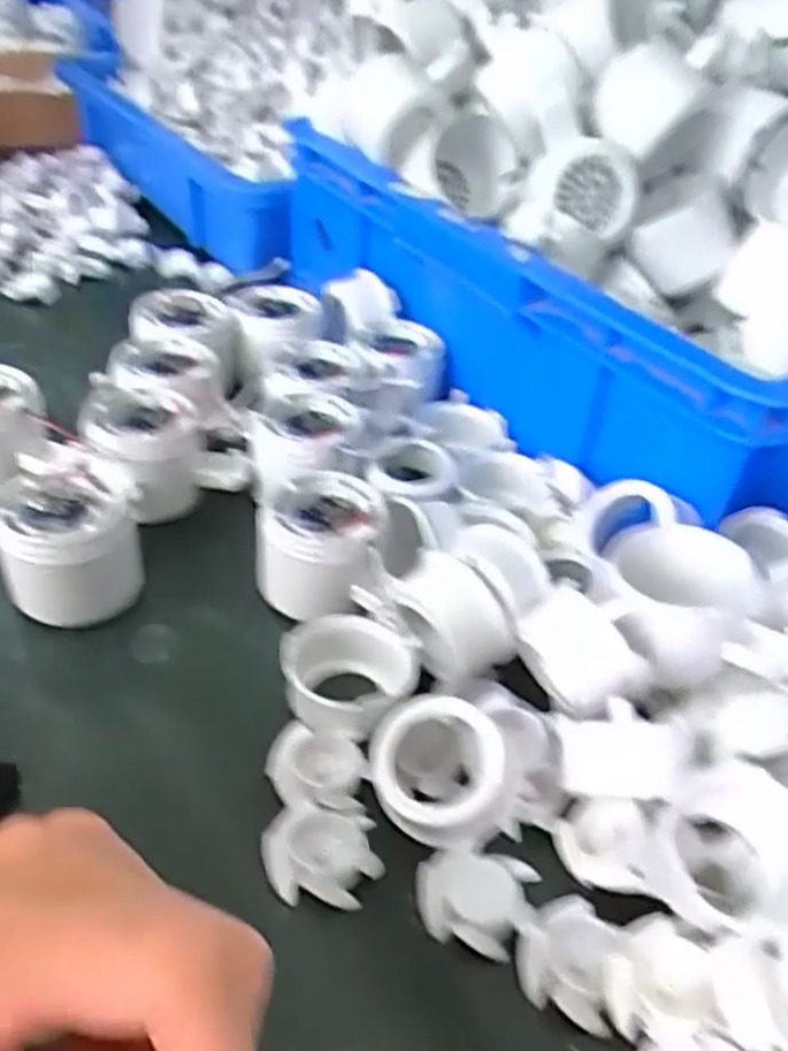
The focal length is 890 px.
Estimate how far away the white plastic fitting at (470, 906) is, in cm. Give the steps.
Edge pixels: (416, 875), (531, 916)
Physical size ≈ 4.4 cm
Apparent size = sqrt((531 - 416)^2 + (916 - 875)^2) = 122 px
Depth = focal length * physical size / apparent size = 890 * 4.4 / 122 = 32.1 cm
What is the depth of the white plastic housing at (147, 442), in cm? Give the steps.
Edge pixels: (142, 387), (142, 525)
Physical size ≈ 7.2 cm
Apparent size = 525 - 387 = 138 px
Depth = focal length * physical size / apparent size = 890 * 7.2 / 138 = 46.4 cm
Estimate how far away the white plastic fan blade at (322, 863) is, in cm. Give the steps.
Edge pixels: (262, 859), (380, 859)
Physical size ≈ 4.3 cm
Apparent size = 380 - 262 = 118 px
Depth = focal length * physical size / apparent size = 890 * 4.3 / 118 = 32.4 cm
